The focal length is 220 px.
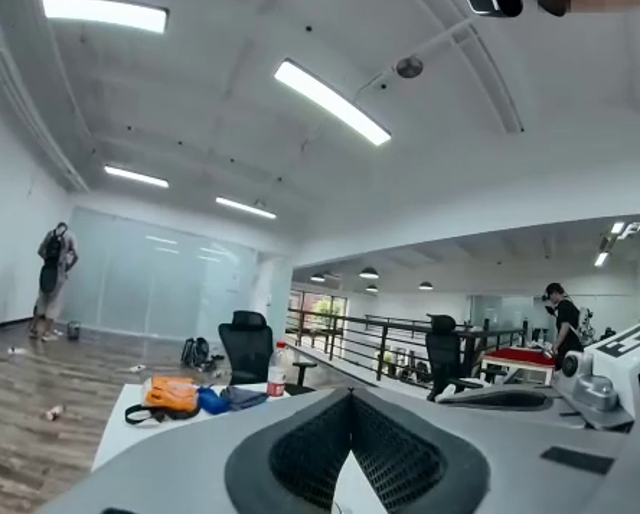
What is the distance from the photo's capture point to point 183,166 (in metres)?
4.637

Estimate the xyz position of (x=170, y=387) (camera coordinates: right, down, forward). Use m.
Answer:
(-0.439, 0.354, 0.505)

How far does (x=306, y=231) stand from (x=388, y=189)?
287.6 centimetres

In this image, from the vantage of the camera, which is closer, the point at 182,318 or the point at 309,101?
the point at 309,101

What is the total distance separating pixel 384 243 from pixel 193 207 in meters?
4.580

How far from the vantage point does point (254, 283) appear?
575.2 cm

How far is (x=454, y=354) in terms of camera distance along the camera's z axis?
150.9 centimetres

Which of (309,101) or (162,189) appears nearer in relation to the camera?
(309,101)

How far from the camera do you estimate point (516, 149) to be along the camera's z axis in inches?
76.97

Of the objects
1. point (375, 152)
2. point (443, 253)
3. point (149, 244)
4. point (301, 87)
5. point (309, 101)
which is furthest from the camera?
point (443, 253)

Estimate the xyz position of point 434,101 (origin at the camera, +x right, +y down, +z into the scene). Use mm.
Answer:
(1411, -2084, 2336)

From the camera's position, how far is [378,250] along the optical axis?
364.5cm

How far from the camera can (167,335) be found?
4283 mm

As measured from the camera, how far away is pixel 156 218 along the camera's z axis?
4.593 m

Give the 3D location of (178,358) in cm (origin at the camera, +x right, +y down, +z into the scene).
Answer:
(-252.1, 168.0, 326.7)

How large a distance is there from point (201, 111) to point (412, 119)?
11.119 ft

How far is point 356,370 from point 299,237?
4.126m

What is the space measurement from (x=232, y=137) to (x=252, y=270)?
3.203 m

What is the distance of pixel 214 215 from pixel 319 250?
2809mm

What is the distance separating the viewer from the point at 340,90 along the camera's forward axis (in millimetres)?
2521

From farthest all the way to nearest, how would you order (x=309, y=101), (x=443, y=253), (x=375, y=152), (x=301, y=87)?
(x=443, y=253) > (x=375, y=152) > (x=309, y=101) > (x=301, y=87)

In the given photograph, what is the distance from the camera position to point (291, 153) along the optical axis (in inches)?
162.44

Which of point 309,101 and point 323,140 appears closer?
point 309,101
